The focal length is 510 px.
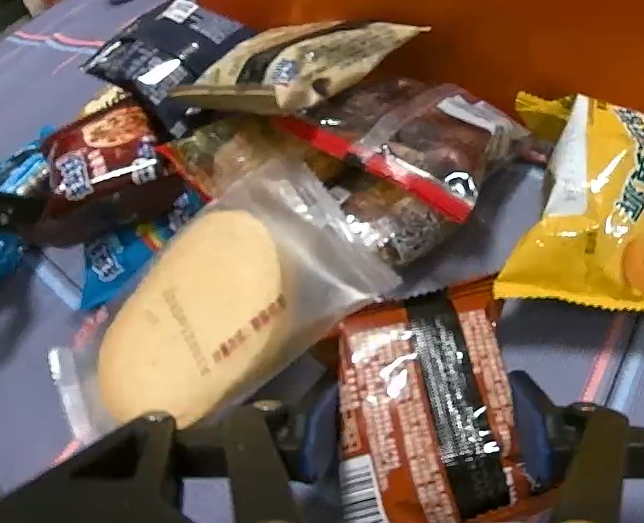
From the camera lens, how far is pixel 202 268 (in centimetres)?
16.6

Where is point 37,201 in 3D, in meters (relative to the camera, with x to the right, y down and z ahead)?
(-0.120, -0.024, 0.192)

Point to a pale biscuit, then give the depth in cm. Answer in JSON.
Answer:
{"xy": [198, 311], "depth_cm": 16.1}

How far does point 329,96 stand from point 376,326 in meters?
0.093

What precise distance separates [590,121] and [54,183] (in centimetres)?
21.1

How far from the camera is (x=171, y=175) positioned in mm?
191

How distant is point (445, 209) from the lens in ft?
0.533

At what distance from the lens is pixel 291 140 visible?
0.614 ft

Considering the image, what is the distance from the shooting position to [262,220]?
0.543ft

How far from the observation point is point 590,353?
16.4cm

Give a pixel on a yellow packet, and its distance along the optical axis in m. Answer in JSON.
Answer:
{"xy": [629, 213], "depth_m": 0.149}

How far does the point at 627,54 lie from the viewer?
175mm

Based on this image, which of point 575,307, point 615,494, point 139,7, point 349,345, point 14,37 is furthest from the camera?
point 14,37

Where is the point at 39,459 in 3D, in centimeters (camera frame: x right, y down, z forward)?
(-11.7, 7.7, 17.5)

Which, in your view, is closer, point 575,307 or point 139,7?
point 575,307

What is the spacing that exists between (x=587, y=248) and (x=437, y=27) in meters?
0.130

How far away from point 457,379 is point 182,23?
202 mm

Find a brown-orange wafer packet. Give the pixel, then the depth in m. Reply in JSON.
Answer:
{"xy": [427, 387], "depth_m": 0.120}

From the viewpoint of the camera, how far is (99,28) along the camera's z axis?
0.444 m

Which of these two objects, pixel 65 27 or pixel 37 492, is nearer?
pixel 37 492
